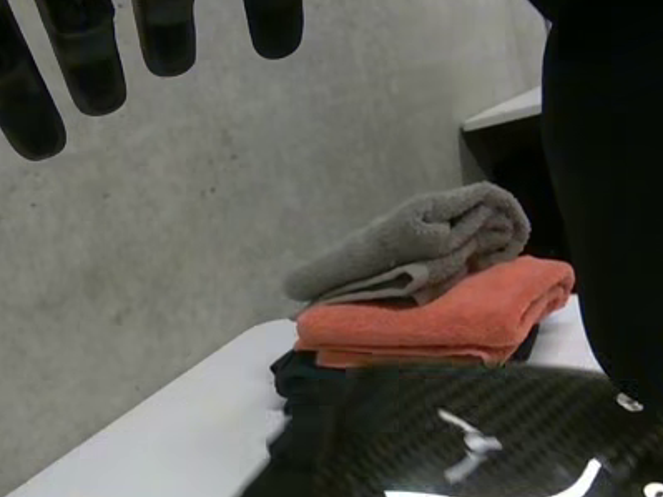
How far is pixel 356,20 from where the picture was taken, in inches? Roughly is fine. 53 in
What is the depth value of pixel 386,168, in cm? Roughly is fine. 140 cm
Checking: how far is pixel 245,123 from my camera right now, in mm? 1019 mm
